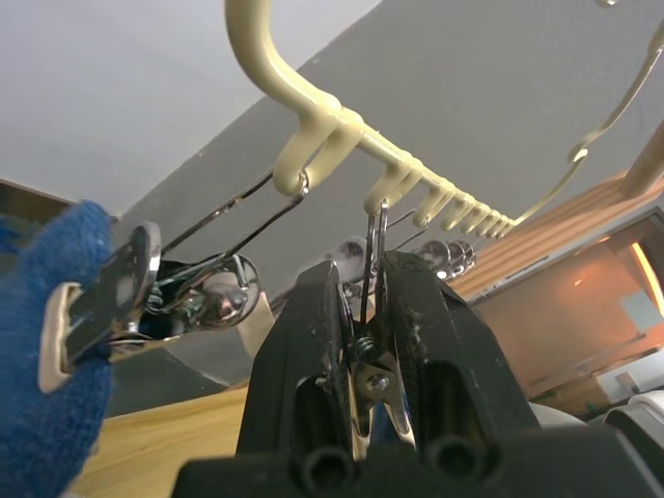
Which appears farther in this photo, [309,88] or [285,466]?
[309,88]

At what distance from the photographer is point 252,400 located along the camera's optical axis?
6.2 cm

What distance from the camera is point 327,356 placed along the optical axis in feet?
0.219

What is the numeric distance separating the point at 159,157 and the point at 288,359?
99.6 centimetres

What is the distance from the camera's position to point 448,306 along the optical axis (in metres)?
0.076

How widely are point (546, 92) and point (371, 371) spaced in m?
0.650

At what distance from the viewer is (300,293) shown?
85 millimetres

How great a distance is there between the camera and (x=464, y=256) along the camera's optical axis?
0.182 meters

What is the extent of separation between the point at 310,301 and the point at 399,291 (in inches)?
0.69

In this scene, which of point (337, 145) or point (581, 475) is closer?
point (581, 475)

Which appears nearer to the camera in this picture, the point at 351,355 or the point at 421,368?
the point at 421,368

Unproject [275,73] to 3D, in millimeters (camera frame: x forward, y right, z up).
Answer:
(83, -12, 35)

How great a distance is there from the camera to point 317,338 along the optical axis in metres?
0.070

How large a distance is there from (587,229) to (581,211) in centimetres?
2.4

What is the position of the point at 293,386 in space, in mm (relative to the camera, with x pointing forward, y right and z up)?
(62, -6, -22)

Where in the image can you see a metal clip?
[371, 258]

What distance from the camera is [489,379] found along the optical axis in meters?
0.061

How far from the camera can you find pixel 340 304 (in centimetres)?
9.2
